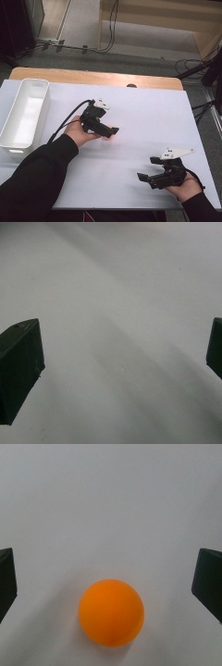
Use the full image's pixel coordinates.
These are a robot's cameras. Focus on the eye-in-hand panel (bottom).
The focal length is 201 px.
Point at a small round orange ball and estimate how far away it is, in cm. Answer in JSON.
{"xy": [111, 612], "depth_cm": 10.9}
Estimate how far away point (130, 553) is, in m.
0.169
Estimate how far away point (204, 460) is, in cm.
24.4
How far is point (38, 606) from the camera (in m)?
0.139
